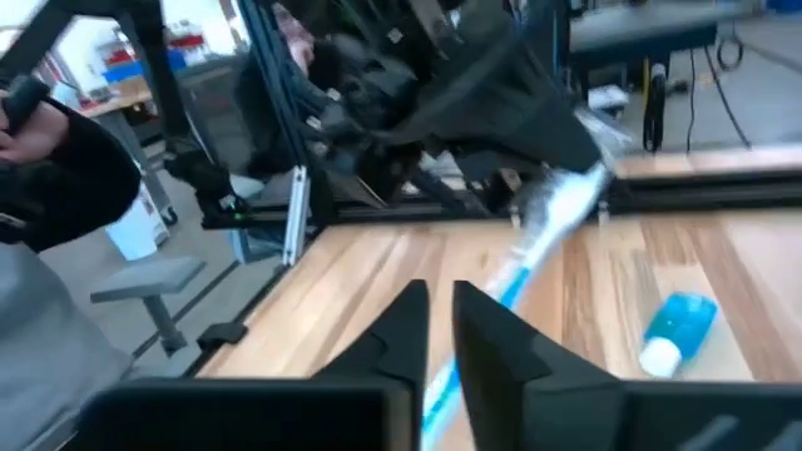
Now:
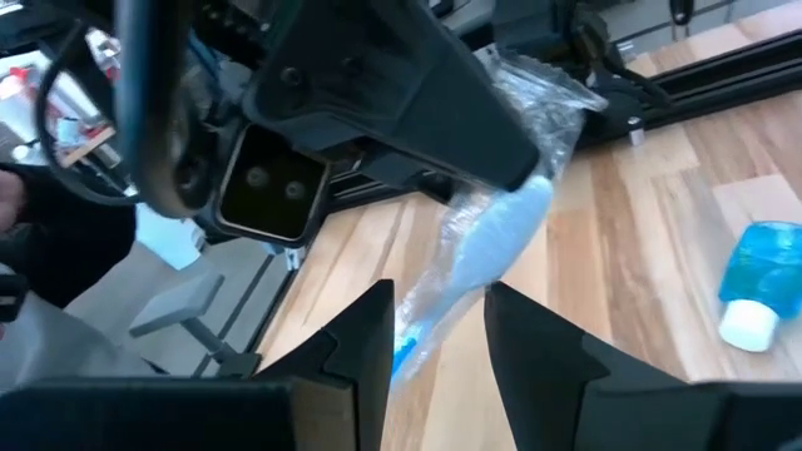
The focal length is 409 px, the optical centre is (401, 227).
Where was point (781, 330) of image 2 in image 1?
[681, 367]
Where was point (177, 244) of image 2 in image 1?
[136, 235]
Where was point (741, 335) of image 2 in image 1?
[654, 366]
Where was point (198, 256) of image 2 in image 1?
[154, 250]
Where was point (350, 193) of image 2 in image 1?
[353, 213]
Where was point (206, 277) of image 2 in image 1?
[189, 260]
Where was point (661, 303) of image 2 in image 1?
[601, 339]
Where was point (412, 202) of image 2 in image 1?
[410, 229]
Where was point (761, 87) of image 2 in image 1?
[698, 203]
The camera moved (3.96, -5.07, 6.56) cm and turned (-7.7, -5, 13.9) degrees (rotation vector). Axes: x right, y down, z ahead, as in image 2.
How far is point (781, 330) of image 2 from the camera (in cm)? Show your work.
Match in image 1: (681, 367)
Lens distortion: small
Without the rotation = (681, 367) rotated by (7.7, 5, -13.9) degrees = (749, 238)
Disparity in y = 238 - 330 = -92 px
Pixels from centre = 238 - 227 = 11 px
Depth = (focal length * move down - pixels from centre * move ahead) / disparity = (409 * (-5.07) - 11 * 6.56) / (-92) = (-2073.63 - 72.16) / (-92) = -2145.79 / (-92) = 23.3 cm
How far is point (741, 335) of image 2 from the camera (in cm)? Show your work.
Match in image 1: (654, 366)
Lens distortion: small
Without the rotation = (654, 366) rotated by (7.7, 5, -13.9) degrees = (719, 244)
Disparity in y = 244 - 335 = -91 px
Pixels from centre = 244 - 227 = 17 px
Depth = (focal length * move down - pixels from centre * move ahead) / disparity = (409 * (-5.07) - 17 * 6.56) / (-91) = (-2073.63 - 111.52) / (-91) = -2185.15 / (-91) = 24.0 cm
